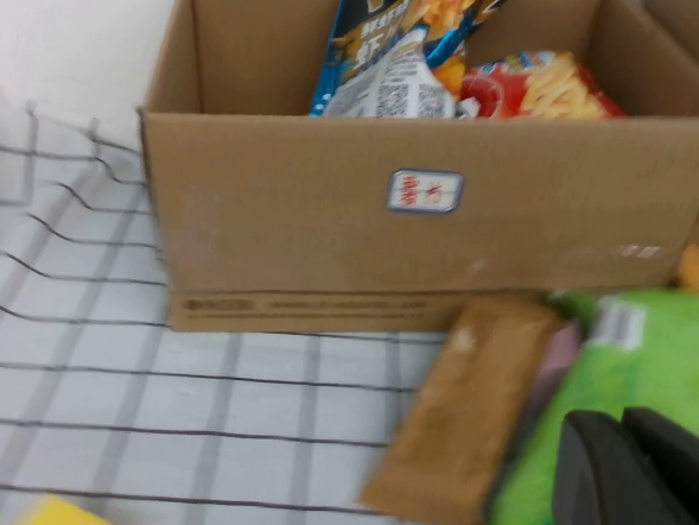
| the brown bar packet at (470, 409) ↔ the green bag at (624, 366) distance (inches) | 3 |
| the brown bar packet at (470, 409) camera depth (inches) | 14 |
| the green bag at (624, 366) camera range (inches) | 13 |
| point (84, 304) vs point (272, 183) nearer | point (272, 183) |
